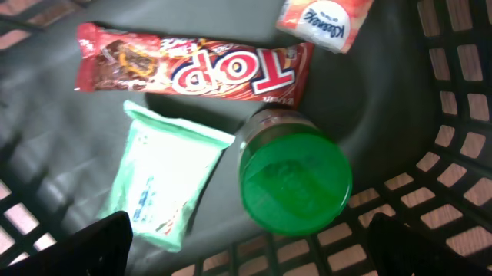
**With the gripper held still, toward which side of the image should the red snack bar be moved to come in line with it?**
right

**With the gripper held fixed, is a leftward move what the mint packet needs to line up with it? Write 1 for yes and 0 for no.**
0

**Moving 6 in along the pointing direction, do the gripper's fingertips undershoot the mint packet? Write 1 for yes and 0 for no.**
0

